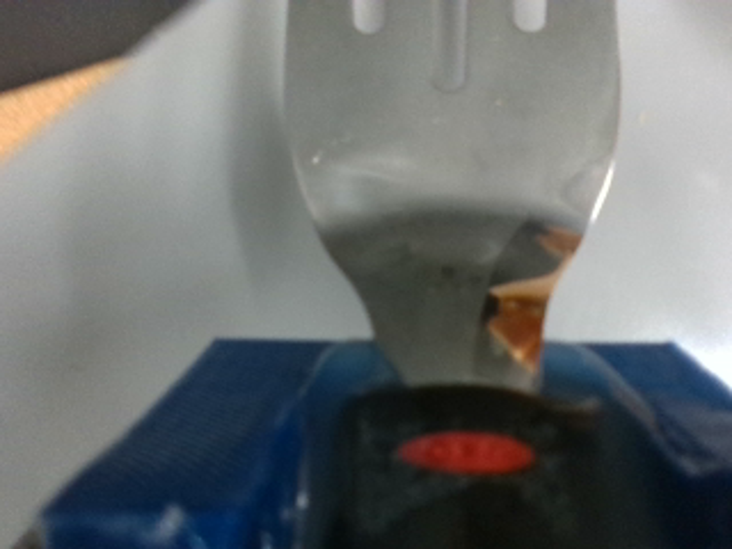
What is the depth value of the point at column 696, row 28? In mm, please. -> 360 millimetres
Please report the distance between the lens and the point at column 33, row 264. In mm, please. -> 385 millimetres
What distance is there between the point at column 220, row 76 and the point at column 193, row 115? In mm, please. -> 27 millimetres
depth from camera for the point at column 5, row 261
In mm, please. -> 386 millimetres
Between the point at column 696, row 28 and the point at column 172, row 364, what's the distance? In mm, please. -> 323 millimetres
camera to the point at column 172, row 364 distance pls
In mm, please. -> 372 millimetres
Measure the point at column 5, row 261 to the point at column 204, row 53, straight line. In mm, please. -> 159 millimetres
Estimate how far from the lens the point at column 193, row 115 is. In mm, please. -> 394 millimetres
